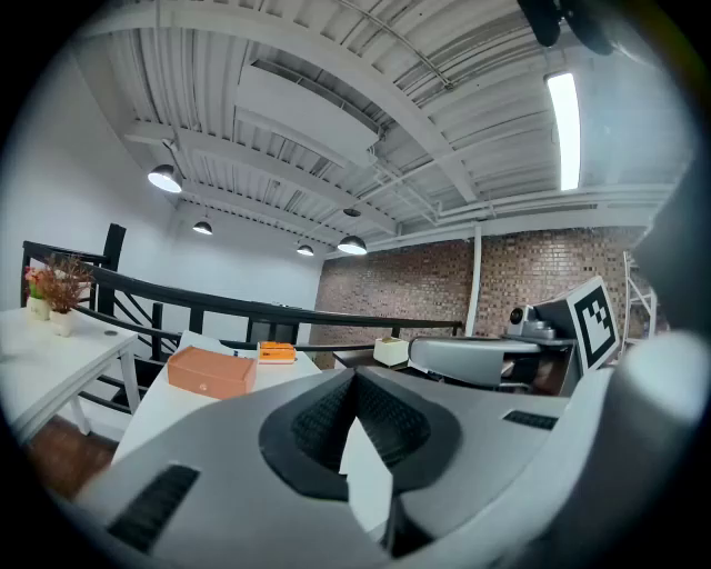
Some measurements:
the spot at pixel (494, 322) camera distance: 2.58 m.
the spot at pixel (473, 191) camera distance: 2.54 m.
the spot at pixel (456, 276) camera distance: 3.40 m.
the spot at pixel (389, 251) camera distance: 5.16 m.
